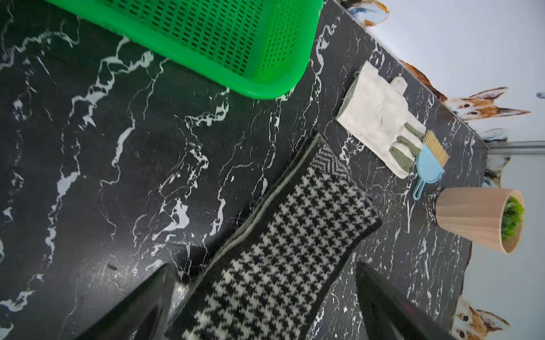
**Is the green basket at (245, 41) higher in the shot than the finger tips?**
Yes.

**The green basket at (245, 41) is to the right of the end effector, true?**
No.

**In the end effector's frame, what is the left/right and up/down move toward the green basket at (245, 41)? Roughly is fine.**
It's 1 inch left and 5 inches up.

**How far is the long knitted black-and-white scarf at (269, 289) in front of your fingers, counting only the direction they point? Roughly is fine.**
Still 5 inches.

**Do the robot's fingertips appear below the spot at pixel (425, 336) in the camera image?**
No.

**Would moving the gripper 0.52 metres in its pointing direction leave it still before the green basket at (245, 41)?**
No.

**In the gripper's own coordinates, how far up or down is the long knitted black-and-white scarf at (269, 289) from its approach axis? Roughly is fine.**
Shift 8 inches down.

